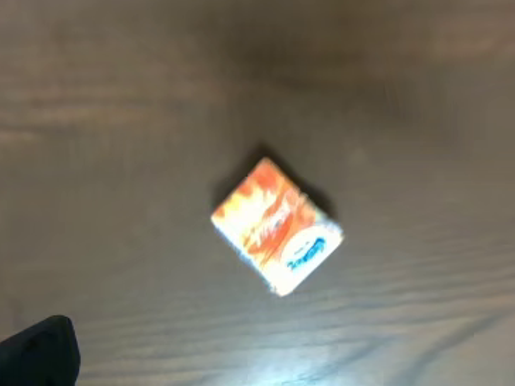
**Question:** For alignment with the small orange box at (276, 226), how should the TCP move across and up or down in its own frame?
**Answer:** 1.1 centimeters to the left, 7.9 centimeters down

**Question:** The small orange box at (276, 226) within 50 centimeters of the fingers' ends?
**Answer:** yes

